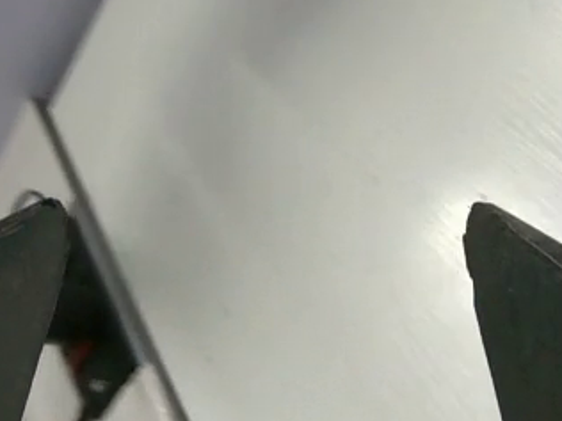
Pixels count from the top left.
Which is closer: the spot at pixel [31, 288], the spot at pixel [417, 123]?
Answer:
the spot at pixel [31, 288]
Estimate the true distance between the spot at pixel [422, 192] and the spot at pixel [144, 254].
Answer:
289 mm
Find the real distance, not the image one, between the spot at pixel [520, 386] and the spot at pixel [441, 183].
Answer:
291 mm
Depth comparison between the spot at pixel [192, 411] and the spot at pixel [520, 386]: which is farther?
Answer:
the spot at pixel [192, 411]
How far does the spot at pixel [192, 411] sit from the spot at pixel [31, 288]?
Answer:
428 mm
